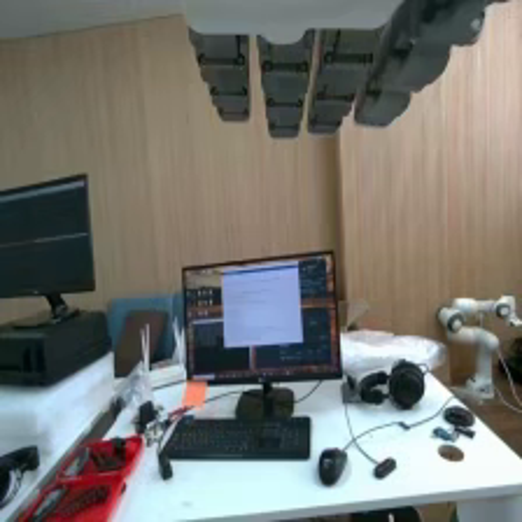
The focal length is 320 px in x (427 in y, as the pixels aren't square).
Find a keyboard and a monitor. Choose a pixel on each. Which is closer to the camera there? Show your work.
Keyboard: at (192, 439), depth ~ 96.7 cm
Monitor: at (45, 243), depth ~ 118.2 cm
Compare the depths: 96.7 < 118.2
Closer to the camera: keyboard
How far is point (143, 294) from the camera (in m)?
2.782
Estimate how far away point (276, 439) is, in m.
0.923
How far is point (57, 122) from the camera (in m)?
2.716
